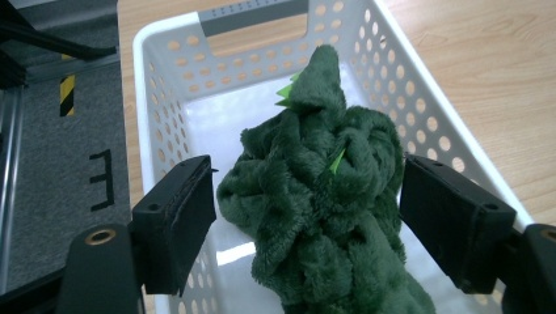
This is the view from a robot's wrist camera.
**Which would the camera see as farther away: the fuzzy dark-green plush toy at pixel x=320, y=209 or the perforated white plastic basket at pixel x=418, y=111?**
the perforated white plastic basket

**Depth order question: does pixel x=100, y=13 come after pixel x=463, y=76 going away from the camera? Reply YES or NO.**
YES

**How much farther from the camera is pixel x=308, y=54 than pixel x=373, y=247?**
~9.9 centimetres

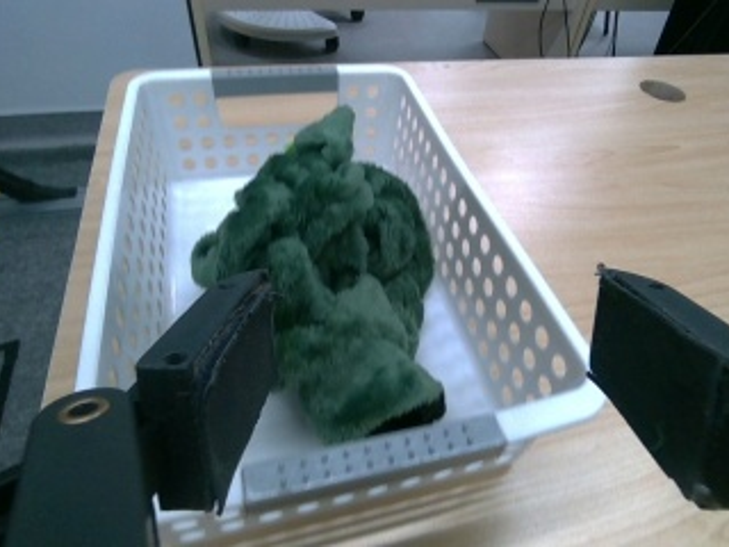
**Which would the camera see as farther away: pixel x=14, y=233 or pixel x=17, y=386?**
pixel x=14, y=233

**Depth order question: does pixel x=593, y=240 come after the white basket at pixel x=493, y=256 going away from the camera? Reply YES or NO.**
YES

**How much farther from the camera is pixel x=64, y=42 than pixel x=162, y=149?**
~91.6 centimetres

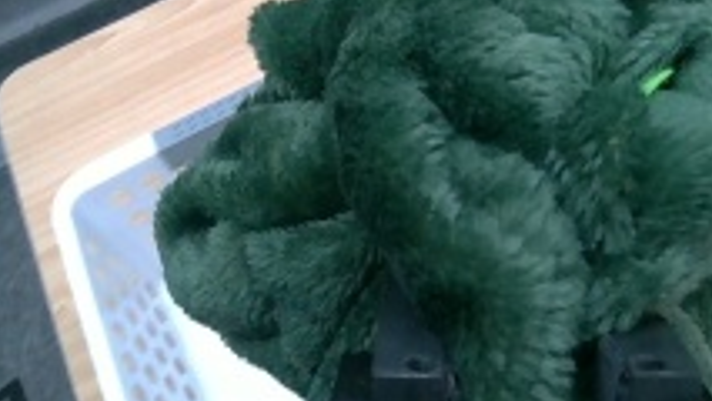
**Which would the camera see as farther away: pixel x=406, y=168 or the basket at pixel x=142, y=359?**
the basket at pixel x=142, y=359

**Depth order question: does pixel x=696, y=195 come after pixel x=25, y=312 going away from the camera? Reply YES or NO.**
NO

